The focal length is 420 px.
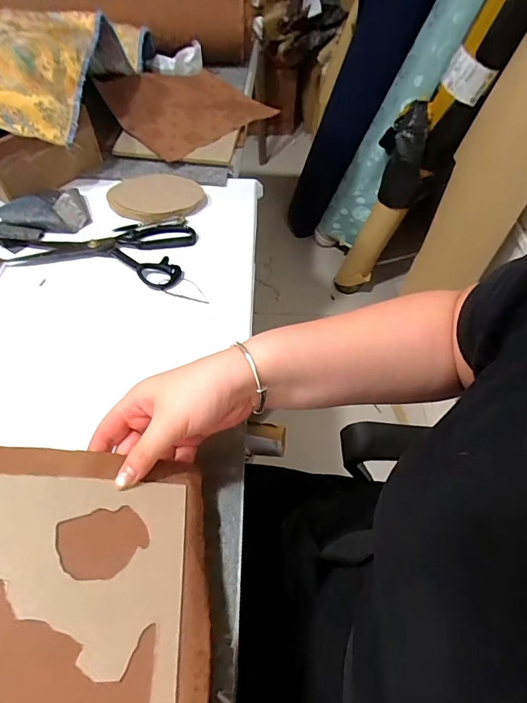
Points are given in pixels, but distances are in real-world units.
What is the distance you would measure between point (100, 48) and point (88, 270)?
454 millimetres

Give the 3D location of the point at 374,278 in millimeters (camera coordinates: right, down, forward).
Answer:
(419, -275, 1577)

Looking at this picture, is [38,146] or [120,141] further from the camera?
[120,141]

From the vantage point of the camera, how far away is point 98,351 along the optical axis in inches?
19.58

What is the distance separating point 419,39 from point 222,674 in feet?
4.146

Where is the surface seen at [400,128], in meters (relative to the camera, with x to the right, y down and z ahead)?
(0.364, -0.594, 1.109)

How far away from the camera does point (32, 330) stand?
1.631 ft

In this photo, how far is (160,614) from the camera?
0.280 meters

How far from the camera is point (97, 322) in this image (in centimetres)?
51.4

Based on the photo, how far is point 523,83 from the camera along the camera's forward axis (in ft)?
2.955

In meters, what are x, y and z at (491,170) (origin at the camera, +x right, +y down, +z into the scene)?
(0.631, -0.499, 1.150)

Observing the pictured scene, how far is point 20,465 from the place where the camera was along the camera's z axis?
31.3cm

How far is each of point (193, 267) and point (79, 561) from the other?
1.217 ft

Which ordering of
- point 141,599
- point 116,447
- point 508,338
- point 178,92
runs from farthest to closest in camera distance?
point 178,92 > point 116,447 > point 141,599 > point 508,338

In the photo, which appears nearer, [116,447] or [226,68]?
[116,447]

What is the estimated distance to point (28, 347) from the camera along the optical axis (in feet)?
1.597

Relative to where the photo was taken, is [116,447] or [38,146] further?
[38,146]

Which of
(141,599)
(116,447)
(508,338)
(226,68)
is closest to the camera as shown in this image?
(508,338)

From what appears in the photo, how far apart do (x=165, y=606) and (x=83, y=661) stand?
0.054 meters

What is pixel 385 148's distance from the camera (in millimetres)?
1217

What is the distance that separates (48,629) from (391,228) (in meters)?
1.278

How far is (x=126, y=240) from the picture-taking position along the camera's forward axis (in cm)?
57.4

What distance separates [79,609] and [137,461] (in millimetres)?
99
